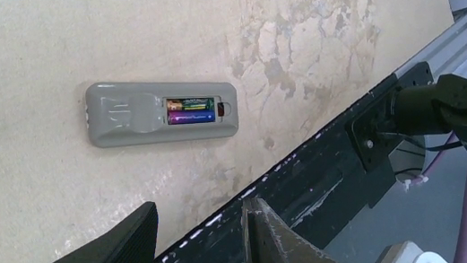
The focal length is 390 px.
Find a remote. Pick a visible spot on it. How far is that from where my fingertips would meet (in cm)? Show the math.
Where the fingertips would meet: pixel (204, 204), depth ≈ 14.8 cm
Remote: pixel (163, 112), depth ≈ 30.5 cm
Ahead = object depth − fingertip depth = 30.5 − 14.8 = 15.7 cm
Right of the fingertips ≈ -4.1 cm
Down from the fingertips ≈ -4.6 cm
Distance = √(ahead² + right² + down²) = √(15.7² + (-4.1)² + (-4.6)²) = 16.9 cm
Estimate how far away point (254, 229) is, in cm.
12.0
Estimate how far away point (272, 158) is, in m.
0.397
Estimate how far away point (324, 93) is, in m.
0.443
